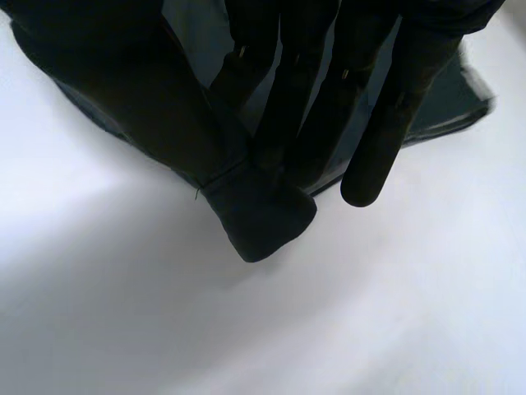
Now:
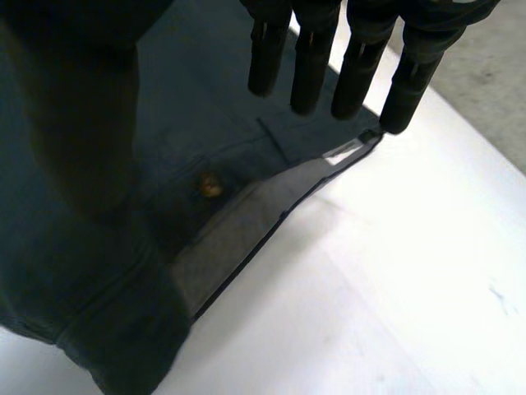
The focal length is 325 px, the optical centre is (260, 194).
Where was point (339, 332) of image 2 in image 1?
[370, 271]
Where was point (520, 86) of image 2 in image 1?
out of view
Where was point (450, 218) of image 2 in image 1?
[510, 191]
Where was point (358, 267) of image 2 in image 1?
[401, 219]
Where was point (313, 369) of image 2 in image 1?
[340, 296]
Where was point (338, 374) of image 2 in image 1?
[362, 304]
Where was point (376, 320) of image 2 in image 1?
[408, 269]
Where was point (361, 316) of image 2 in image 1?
[393, 262]
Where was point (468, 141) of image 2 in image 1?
out of view
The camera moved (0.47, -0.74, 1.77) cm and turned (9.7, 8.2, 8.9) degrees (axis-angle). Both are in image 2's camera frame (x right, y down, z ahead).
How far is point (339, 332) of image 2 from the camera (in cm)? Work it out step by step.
Same point in image 1: (370, 271)
Lens distortion: small
Corrected for the turn = (370, 271) rotated by (-9.7, -8.2, -8.9) degrees = (339, 312)
Disparity in y = 312 − 332 = -20 px
Pixels from centre = 312 − 194 = 118 px
Depth = (focal length × move down − pixels from centre × move ahead) ÷ disparity = (325 × (-0.74) − 118 × 1.77) ÷ (-20) = (-240.5 − 208.86) ÷ (-20) = -449.36 ÷ (-20) = 22.5 cm
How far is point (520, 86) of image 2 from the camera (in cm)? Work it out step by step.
Same point in image 1: out of view, so can't triangulate
Depth by eye ≈ 55.4 cm
